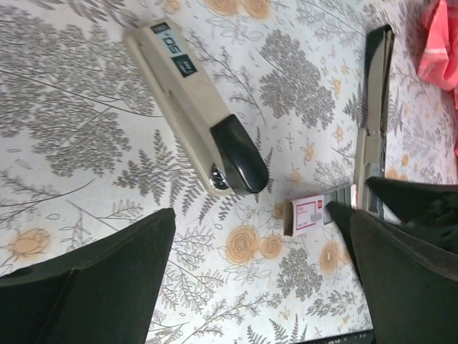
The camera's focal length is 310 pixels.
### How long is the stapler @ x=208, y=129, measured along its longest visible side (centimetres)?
13.7 cm

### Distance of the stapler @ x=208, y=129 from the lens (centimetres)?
22.3 cm

